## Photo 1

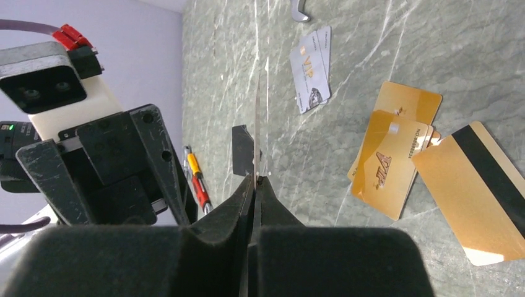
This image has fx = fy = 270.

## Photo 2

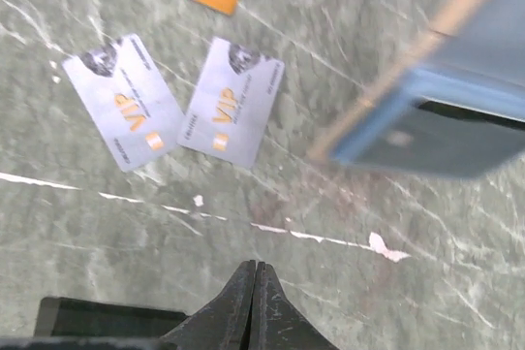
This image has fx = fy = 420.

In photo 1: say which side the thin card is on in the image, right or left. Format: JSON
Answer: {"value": "right"}
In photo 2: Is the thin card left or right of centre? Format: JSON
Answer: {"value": "left"}
